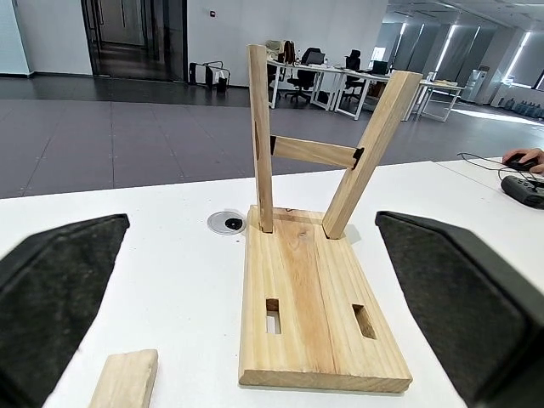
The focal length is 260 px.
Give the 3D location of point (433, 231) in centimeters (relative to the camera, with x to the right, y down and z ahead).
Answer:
(4.3, 0.4, 6.8)

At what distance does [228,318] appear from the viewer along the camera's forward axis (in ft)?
0.865

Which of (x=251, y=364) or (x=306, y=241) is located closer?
(x=251, y=364)

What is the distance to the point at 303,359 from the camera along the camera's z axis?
0.215 m

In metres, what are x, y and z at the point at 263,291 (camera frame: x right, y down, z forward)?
(-0.007, 0.081, 0.272)

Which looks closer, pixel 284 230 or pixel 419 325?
pixel 419 325

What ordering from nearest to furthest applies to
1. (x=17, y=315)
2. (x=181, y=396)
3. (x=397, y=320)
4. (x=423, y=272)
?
(x=17, y=315)
(x=423, y=272)
(x=181, y=396)
(x=397, y=320)

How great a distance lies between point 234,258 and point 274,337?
13.3cm

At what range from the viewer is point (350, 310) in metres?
0.266

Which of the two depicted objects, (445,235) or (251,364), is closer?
(445,235)

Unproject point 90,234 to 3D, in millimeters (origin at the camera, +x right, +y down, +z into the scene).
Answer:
(-53, 5, 76)

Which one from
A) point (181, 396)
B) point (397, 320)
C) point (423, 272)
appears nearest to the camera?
point (423, 272)

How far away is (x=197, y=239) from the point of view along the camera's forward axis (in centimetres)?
36.2

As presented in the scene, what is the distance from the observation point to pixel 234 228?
15.62 inches

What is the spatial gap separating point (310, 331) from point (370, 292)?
3.72 inches

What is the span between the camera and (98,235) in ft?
0.260

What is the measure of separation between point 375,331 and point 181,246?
0.250 metres

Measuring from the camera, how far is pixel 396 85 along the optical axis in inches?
11.62

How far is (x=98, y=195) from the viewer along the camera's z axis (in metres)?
0.410

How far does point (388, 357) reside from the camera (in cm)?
22.8

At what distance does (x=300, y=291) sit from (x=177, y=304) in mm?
131

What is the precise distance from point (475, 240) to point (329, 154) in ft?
0.946

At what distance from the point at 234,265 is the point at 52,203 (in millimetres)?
288
